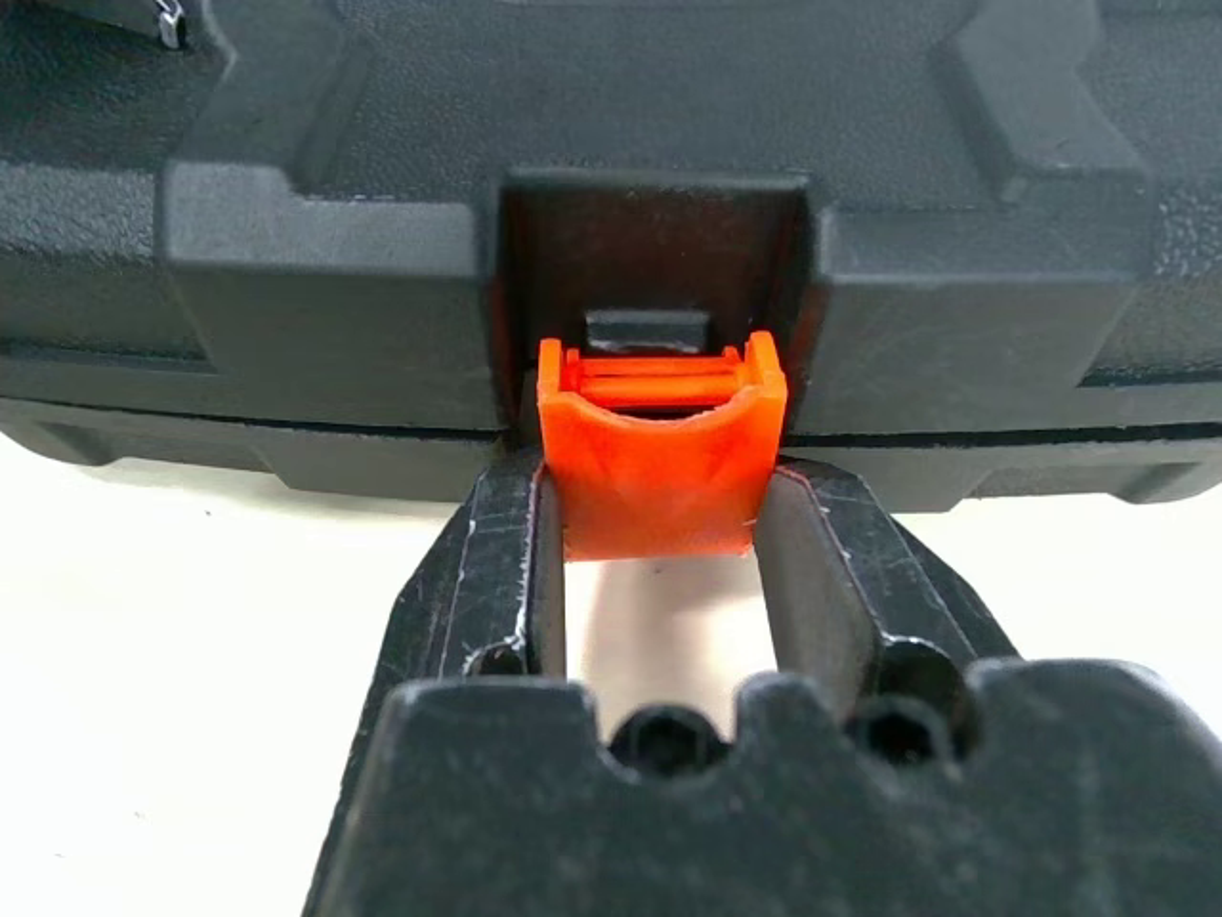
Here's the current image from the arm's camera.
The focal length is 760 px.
The orange latch — how wide is it in reality?
Answer: 3 cm
